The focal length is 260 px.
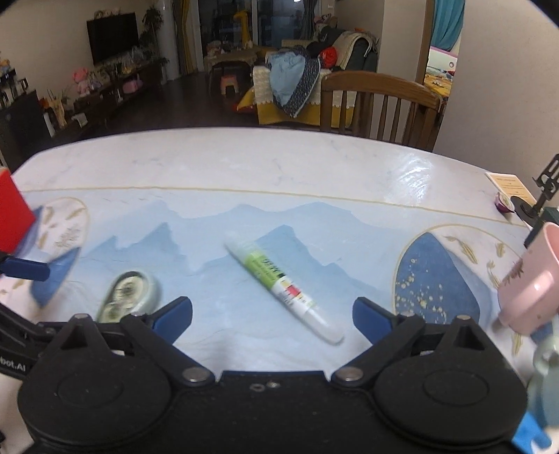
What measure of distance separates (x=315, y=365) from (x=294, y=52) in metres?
1.954

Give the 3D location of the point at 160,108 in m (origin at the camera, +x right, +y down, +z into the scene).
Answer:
(-1.344, -1.556, 2.590)

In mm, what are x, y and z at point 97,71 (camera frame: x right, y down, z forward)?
(-2271, -2156, 2230)

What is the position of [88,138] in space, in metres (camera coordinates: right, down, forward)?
(-2.030, -1.102, 2.152)

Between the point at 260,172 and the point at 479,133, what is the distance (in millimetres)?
673

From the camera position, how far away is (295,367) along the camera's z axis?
176 mm

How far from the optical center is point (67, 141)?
1859 millimetres

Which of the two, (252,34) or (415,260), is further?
(252,34)

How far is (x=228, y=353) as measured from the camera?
0.183m

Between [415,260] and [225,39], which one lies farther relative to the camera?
[225,39]

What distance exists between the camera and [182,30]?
123.20 inches

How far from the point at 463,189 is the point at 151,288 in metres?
0.435

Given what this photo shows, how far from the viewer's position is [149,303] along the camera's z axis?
20.1 centimetres

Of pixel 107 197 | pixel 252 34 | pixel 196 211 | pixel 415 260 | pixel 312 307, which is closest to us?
pixel 312 307

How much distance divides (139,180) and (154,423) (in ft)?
1.199

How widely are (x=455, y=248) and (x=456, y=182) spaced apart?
0.159m

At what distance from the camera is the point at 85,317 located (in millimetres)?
75

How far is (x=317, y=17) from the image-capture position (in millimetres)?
3015

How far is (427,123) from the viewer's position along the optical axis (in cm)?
76.7

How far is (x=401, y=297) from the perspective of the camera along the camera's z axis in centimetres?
21.1

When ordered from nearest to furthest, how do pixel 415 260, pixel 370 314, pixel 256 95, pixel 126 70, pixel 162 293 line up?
1. pixel 370 314
2. pixel 162 293
3. pixel 415 260
4. pixel 256 95
5. pixel 126 70

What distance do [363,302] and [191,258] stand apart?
0.574 feet

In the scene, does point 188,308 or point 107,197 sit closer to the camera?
point 188,308
